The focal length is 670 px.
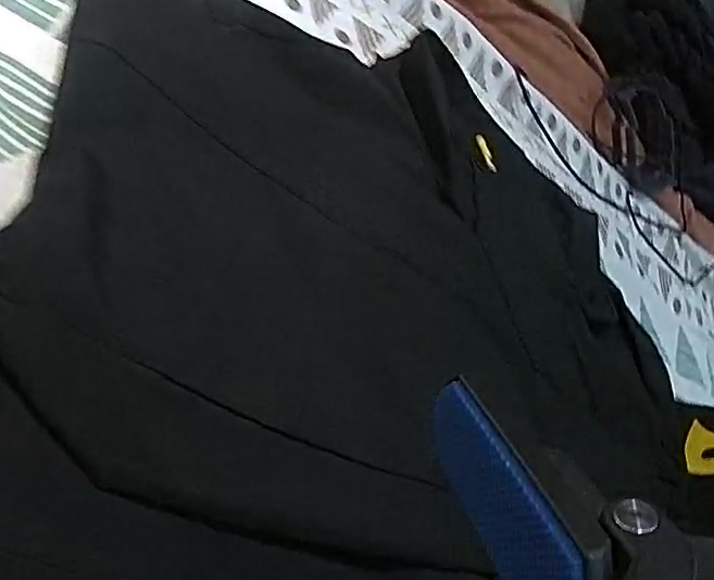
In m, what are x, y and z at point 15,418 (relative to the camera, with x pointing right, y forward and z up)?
(-0.100, 0.182, -0.042)

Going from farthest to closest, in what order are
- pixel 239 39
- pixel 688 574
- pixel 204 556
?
pixel 239 39, pixel 204 556, pixel 688 574

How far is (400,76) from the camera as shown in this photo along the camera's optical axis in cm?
45.9

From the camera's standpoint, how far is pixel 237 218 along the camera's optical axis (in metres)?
0.275

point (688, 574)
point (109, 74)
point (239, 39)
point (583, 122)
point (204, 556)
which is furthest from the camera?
point (583, 122)

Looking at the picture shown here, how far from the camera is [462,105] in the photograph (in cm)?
51.1

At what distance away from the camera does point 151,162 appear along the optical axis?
0.257 metres

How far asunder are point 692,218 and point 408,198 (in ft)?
2.261

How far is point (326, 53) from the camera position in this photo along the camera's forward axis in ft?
1.330

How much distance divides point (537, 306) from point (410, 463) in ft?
0.634

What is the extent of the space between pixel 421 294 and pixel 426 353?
1.35 inches

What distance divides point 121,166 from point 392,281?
14.6 centimetres

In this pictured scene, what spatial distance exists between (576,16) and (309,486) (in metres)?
0.846

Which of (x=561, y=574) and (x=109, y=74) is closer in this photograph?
(x=561, y=574)

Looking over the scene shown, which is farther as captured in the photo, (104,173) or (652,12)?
(652,12)

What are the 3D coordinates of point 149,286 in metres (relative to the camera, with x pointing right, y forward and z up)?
(-0.073, 0.227, 0.001)

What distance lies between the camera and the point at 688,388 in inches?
25.46

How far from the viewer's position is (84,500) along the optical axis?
7.26 inches

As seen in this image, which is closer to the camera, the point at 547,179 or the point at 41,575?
the point at 41,575

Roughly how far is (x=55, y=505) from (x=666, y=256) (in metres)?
0.764

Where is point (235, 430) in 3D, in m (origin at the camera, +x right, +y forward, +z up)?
(-0.041, 0.228, -0.050)

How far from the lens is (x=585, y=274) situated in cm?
51.6

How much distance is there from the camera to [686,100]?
0.867 metres
